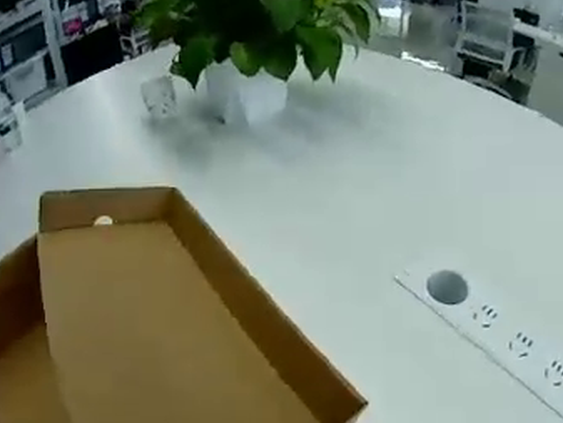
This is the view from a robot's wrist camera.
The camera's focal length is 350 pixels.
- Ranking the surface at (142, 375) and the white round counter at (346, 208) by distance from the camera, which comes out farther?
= white round counter at (346, 208)
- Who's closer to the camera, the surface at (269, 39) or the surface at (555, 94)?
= surface at (269, 39)
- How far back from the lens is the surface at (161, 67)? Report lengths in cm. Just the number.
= 112.0
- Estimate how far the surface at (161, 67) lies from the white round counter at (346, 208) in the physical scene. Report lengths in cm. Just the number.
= 101.5
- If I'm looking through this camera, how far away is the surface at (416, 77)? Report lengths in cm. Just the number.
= 78.8
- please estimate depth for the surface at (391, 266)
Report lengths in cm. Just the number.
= 32.4
